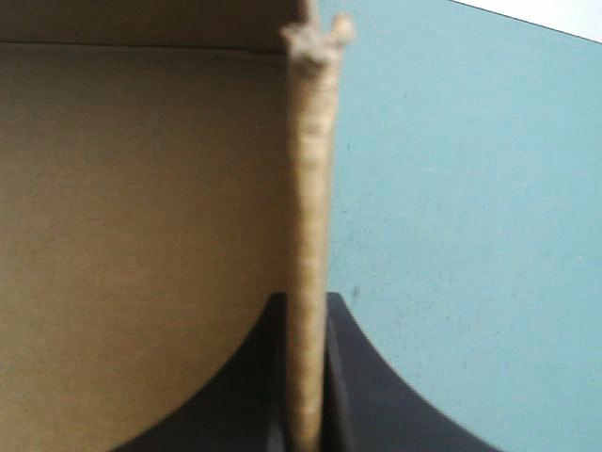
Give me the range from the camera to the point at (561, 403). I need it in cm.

Its depth is about 40.8 centimeters.

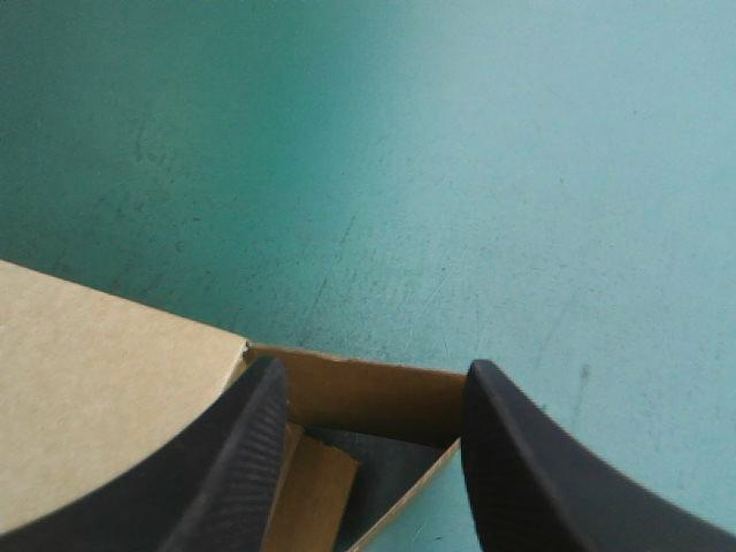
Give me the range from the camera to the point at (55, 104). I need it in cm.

Its depth is about 49.4 centimeters.

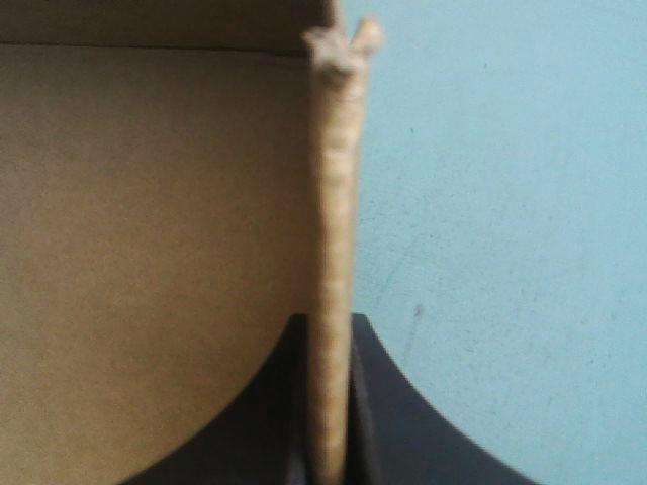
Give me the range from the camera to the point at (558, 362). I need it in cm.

Its depth is about 37.2 centimeters.

